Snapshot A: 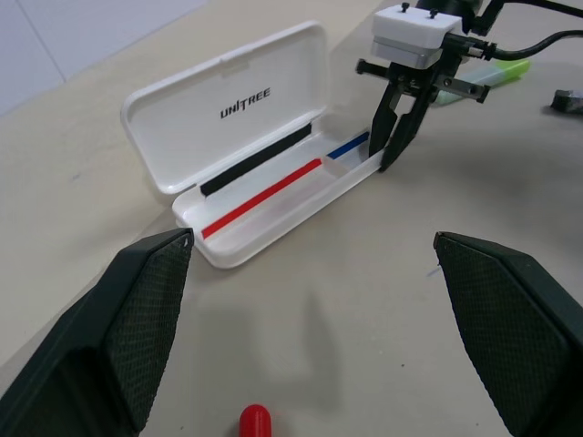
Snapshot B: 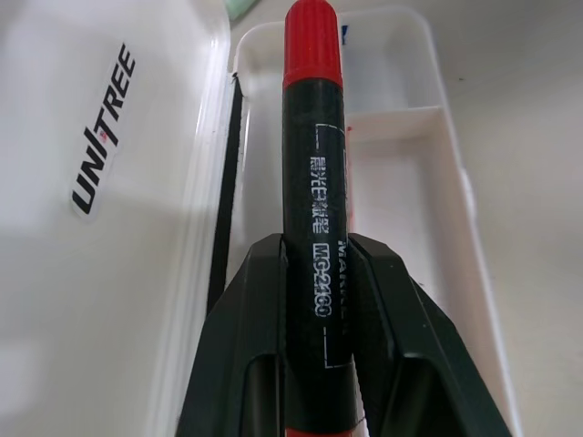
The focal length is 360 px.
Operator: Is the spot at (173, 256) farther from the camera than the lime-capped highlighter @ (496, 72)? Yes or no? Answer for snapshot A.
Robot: no
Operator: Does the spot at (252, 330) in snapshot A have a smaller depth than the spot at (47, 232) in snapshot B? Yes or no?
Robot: no
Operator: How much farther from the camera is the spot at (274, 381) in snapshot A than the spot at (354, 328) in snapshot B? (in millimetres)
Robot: 117mm
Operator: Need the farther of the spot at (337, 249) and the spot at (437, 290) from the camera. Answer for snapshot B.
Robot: the spot at (437, 290)
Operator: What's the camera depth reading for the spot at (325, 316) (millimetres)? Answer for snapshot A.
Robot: 221mm
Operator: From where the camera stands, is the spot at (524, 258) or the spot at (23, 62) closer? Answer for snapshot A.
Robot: the spot at (524, 258)
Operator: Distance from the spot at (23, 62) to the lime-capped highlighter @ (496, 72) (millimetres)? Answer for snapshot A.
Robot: 593mm
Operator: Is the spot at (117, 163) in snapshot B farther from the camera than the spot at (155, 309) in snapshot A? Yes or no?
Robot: yes
